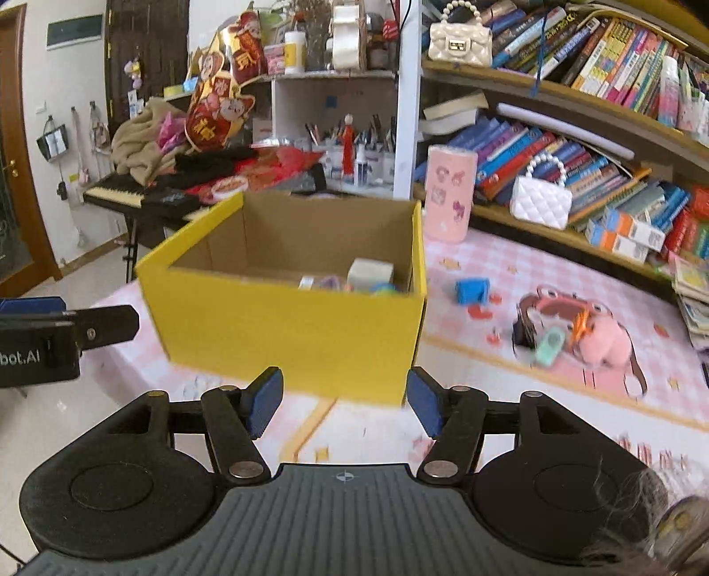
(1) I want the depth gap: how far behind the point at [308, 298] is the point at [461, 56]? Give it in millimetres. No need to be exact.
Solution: 245 millimetres
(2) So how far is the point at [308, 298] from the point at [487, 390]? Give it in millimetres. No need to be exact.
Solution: 196 millimetres
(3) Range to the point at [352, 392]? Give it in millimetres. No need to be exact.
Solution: 271 millimetres
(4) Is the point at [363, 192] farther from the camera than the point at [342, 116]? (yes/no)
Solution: no
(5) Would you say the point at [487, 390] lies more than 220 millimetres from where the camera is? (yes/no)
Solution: yes
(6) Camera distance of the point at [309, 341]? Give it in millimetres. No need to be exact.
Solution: 244 millimetres
